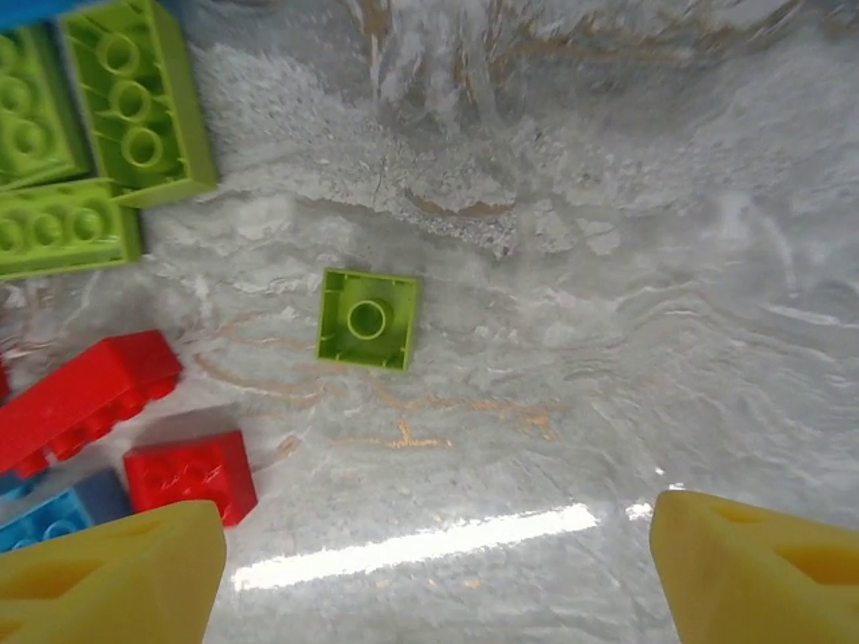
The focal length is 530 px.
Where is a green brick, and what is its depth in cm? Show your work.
Position in the image: (126, 46)
Edges: (84, 116), (195, 87)
Size in pixels = √((195 − 84)² + (116 − 87)²) = 115 px
Physical size ≈ 3.8 cm
Depth = focal length × physical size ÷ size in pixels = 530 × 3.8 ÷ 115 = 17.5 cm
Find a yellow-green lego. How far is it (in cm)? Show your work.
Position in the image: (61, 227)
Edges: (61, 184), (72, 270)
Size in pixels = √((72 − 61)² + (270 − 184)²) = 87 px
Physical size ≈ 3.2 cm
Depth = focal length × physical size ÷ size in pixels = 530 × 3.2 ÷ 87 = 19.5 cm
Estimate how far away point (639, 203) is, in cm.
18.7
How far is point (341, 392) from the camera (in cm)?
20.2
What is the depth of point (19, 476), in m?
0.20
